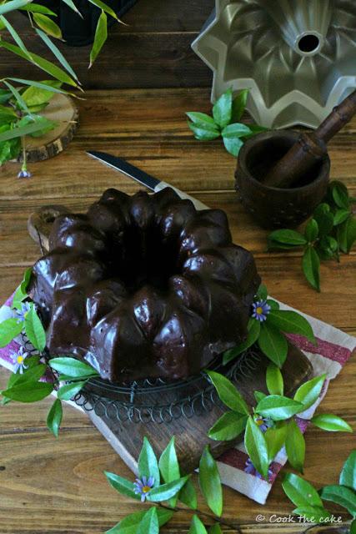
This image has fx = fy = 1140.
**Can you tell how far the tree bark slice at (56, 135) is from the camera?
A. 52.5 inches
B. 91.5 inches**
A

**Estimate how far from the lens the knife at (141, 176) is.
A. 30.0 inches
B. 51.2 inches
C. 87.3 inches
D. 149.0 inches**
B

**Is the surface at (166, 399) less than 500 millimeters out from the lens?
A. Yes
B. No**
B

